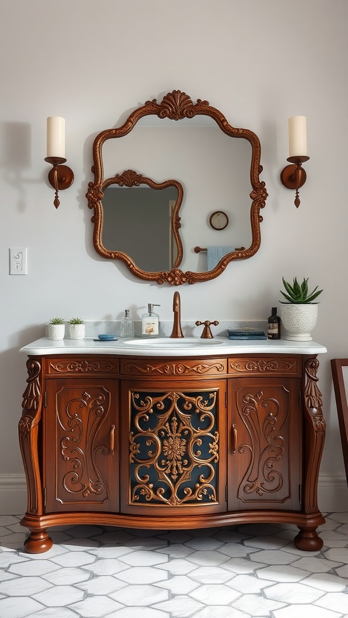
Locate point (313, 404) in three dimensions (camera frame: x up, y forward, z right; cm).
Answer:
(-37, 213, 55)

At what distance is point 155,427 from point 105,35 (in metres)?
1.82

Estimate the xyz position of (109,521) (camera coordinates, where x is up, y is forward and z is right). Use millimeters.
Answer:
(-828, 2104, -250)

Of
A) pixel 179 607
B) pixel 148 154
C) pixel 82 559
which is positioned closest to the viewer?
pixel 179 607

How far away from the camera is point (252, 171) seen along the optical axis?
8.30 ft

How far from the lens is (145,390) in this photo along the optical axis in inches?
81.7

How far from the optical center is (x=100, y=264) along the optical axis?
101 inches

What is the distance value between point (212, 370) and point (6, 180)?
4.42ft

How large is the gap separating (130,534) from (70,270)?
3.96 feet

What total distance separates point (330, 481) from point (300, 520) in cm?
53

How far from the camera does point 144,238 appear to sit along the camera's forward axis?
2.52m

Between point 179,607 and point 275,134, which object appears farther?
point 275,134

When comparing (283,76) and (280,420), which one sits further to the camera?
(283,76)

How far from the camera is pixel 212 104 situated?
8.36 feet

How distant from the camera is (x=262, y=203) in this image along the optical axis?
8.30 ft

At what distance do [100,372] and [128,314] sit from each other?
18.3 inches

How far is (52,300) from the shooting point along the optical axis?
2568mm

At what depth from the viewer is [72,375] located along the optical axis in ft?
7.01

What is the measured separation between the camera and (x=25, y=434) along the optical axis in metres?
2.09

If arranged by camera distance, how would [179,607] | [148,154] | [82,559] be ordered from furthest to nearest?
[148,154], [82,559], [179,607]

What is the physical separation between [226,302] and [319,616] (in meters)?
1.35

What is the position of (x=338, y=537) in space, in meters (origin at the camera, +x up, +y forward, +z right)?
(-0.95, 2.26, 0.69)
